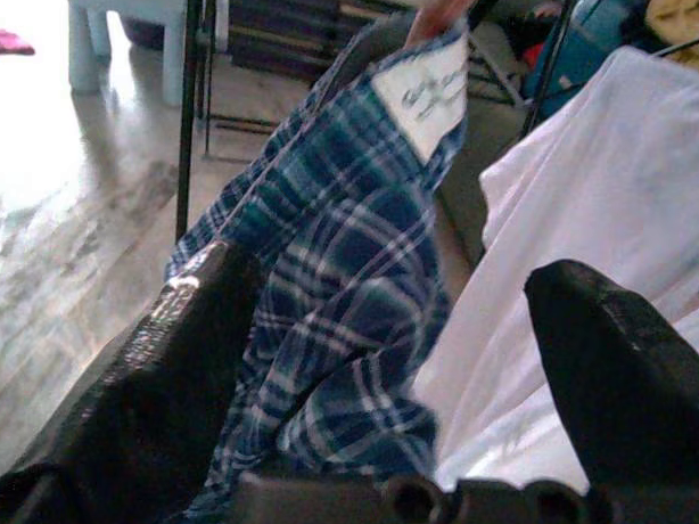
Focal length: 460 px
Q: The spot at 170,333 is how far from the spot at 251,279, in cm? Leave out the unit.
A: 3.1
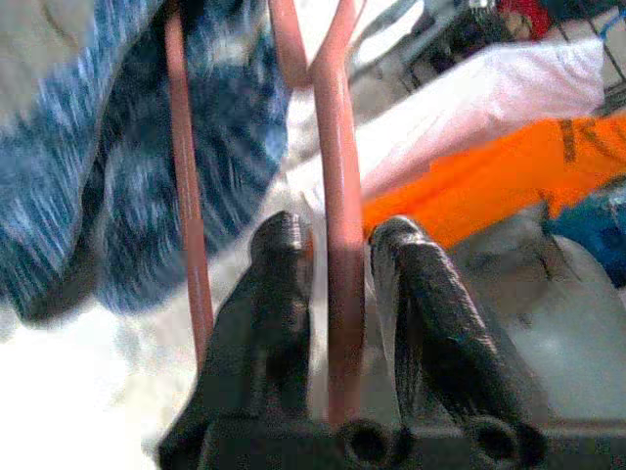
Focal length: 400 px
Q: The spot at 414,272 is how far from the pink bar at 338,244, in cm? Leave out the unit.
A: 1.7
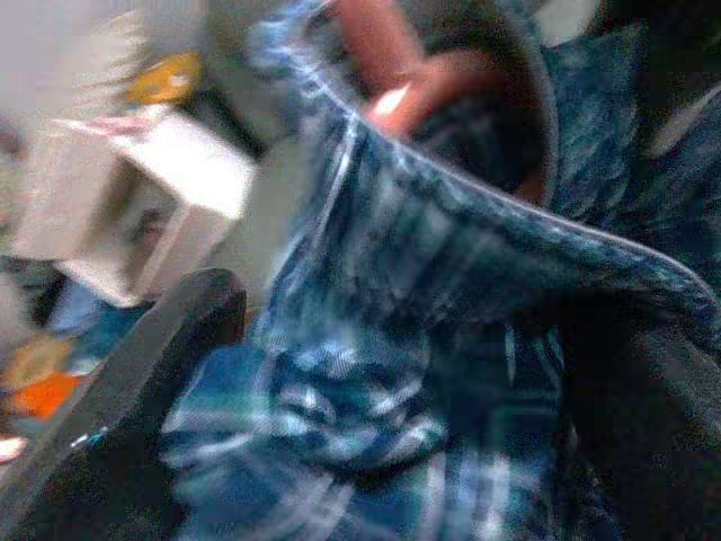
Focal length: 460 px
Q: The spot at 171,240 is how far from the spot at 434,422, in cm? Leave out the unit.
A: 95.9
